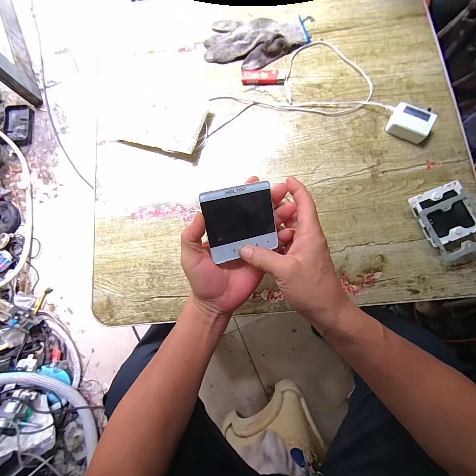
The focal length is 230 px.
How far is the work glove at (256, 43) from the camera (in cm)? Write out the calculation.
Edge pixels: (204, 45), (309, 41)
Physical size ≈ 20.4 cm
Size in the image = sqrt((309 - 204)^2 + (45 - 41)^2) = 105 px
Distance from the camera = focal length * physical size / size in the image = 230 * 20.4 / 105 = 44.7 cm
